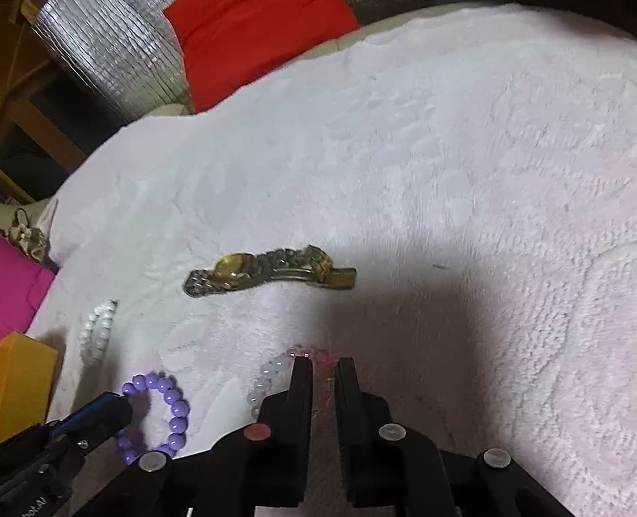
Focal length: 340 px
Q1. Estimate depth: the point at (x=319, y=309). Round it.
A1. 17 cm.

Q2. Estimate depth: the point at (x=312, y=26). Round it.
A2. 56 cm.

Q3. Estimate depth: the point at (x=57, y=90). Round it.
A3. 76 cm.

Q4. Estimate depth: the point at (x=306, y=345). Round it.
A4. 16 cm.

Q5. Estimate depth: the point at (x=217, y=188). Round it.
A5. 30 cm.

